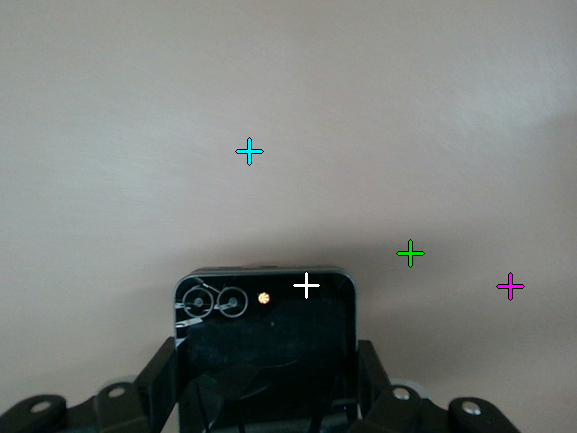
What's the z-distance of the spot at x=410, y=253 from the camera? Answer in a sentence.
The camera is 0.206 m from the spot at x=410, y=253.
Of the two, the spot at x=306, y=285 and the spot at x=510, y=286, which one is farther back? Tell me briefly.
the spot at x=510, y=286
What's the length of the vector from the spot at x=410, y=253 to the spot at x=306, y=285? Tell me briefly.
Somewhere around 0.095 m.
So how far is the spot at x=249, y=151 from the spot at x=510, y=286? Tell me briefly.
Looks like 0.178 m.
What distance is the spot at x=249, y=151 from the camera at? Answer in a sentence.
The depth is 0.196 m.
